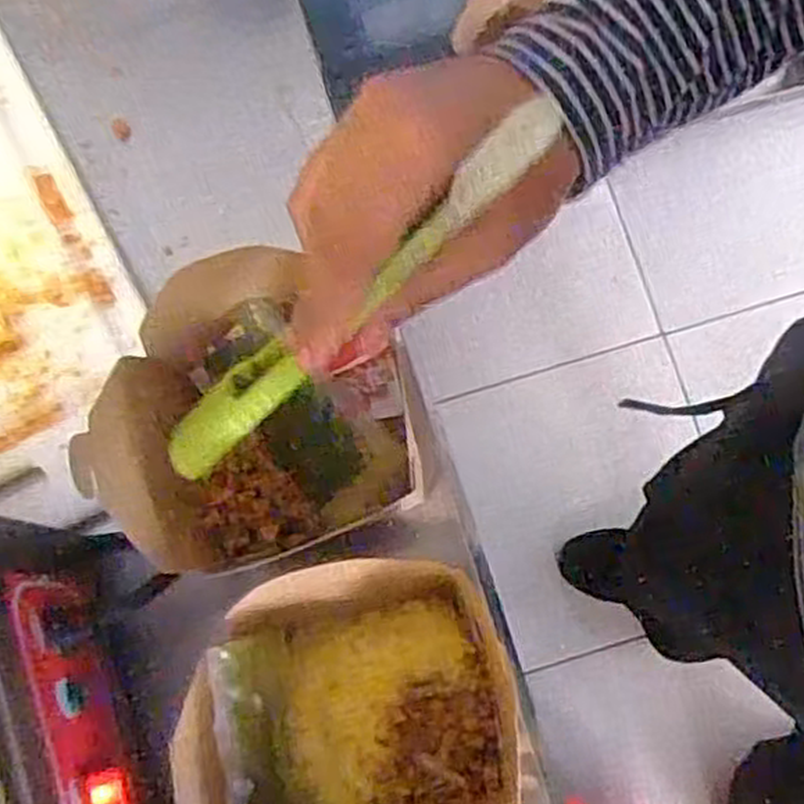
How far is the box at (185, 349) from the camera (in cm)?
40.1
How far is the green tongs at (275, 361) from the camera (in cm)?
33.0
